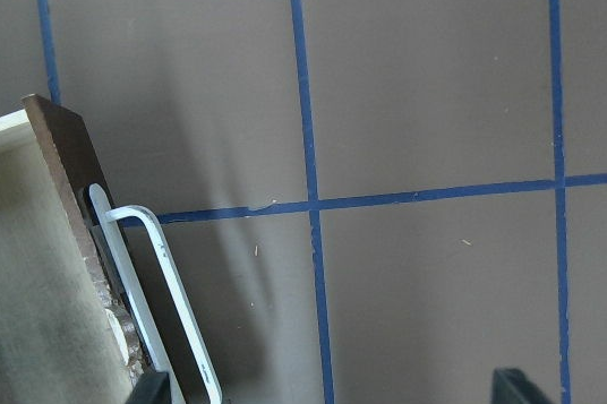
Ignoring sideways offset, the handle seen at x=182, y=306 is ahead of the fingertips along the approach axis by 199mm.
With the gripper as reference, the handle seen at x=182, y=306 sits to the left.
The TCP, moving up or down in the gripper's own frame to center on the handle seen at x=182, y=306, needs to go 39mm down.
